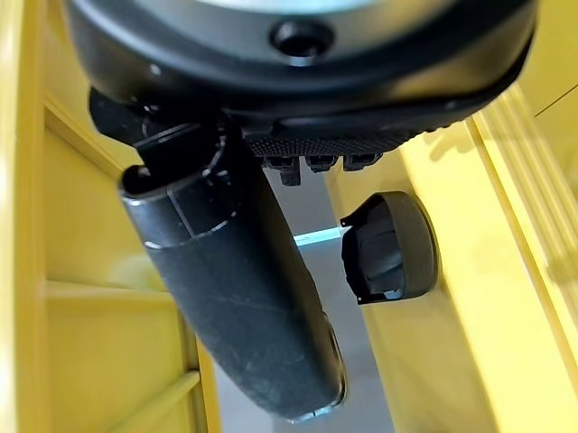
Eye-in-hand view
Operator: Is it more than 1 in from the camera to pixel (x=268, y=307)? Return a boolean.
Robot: True
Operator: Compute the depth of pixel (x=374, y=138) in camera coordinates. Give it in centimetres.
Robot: 7 cm.
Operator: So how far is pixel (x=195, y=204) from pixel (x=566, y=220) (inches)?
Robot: 11 in.
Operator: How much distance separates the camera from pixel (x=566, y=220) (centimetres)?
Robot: 20 cm.
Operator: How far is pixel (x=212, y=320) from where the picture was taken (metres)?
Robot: 0.07 m.
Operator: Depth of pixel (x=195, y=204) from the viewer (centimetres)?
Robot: 6 cm.
